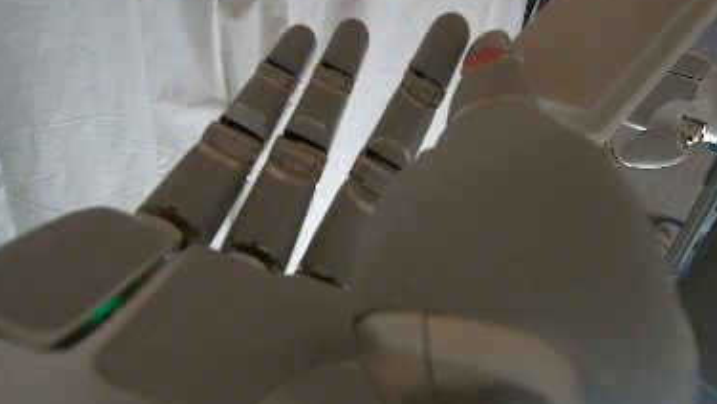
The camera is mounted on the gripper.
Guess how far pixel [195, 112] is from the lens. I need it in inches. 28.3 in.
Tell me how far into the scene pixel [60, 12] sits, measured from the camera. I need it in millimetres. 539 mm.
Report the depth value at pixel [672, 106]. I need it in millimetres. 435 mm.
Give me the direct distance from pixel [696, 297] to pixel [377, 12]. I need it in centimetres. 188.5 cm.
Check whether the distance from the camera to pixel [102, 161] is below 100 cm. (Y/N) Y.
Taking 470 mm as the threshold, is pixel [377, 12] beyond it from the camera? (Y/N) Y.
